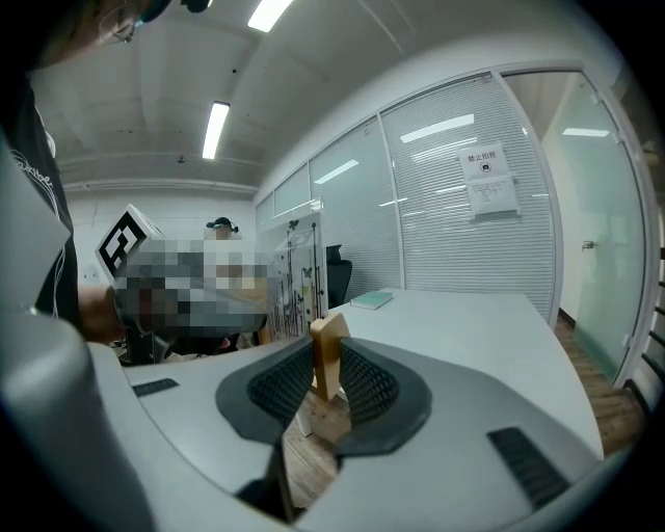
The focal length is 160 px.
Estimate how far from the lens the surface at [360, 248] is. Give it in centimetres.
153
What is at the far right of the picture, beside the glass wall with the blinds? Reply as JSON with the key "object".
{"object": "glass door"}
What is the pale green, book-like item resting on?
It is resting on the white table.
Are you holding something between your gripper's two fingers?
Yes, a wooden-looking piece is between the fingers.
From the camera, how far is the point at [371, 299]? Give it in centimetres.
92
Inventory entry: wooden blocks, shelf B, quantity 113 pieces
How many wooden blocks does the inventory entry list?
The entry lists 113 pieces.
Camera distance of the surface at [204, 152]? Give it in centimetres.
187
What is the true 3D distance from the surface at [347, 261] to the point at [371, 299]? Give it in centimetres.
52
